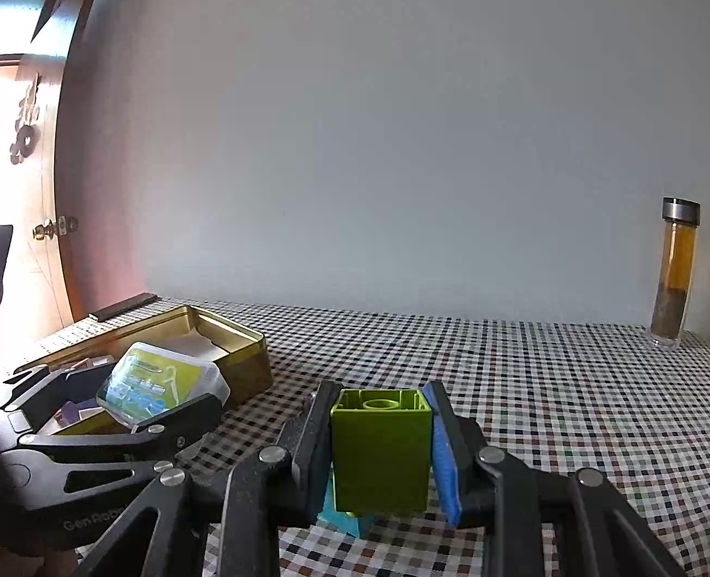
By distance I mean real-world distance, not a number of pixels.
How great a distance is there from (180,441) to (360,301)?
43.2 centimetres

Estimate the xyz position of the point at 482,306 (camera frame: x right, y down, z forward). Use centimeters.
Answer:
(18.9, 2.6, 47.4)

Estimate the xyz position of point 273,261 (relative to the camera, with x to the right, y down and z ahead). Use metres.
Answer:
(-0.142, -0.048, 0.575)

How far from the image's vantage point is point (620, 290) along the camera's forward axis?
1.290ft

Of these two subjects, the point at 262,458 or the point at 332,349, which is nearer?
the point at 262,458

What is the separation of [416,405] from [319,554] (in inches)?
4.59

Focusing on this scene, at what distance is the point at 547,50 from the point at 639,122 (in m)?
0.18

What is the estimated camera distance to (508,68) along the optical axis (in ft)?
1.21

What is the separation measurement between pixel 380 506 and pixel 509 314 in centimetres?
43.1

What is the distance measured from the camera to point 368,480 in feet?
0.31

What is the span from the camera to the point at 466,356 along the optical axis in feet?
1.20

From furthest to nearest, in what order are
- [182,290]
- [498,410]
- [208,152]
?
[182,290] → [208,152] → [498,410]

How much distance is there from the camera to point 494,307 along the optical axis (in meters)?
0.47

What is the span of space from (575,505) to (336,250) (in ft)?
1.63

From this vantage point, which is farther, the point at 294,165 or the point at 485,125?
the point at 294,165

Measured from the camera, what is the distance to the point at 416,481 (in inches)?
3.73

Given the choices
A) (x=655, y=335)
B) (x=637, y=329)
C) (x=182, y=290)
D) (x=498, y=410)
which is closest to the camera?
(x=498, y=410)

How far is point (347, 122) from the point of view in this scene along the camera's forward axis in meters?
0.47

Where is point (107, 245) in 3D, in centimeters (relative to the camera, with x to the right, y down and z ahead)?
(-70.2, -12.7, 75.3)

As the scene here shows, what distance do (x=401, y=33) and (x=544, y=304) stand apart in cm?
47.0

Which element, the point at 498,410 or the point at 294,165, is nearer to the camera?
the point at 498,410

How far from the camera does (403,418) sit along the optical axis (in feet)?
0.32

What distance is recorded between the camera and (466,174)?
17.13 inches
